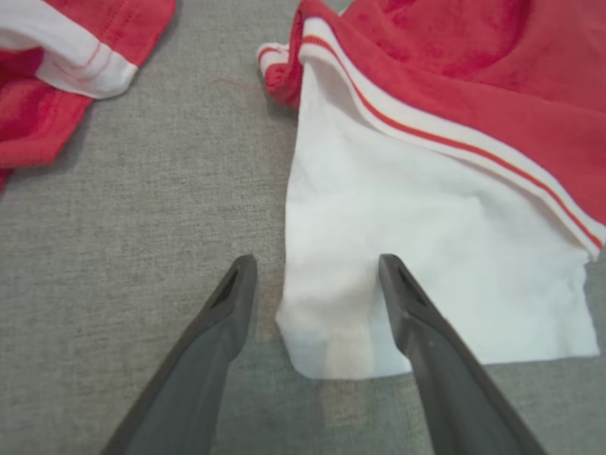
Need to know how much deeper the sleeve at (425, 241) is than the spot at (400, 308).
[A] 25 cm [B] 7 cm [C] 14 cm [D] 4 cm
[D]
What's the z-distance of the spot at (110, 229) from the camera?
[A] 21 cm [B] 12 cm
[B]
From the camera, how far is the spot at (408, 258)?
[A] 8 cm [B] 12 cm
[B]
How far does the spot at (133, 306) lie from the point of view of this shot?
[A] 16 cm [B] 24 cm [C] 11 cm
[C]
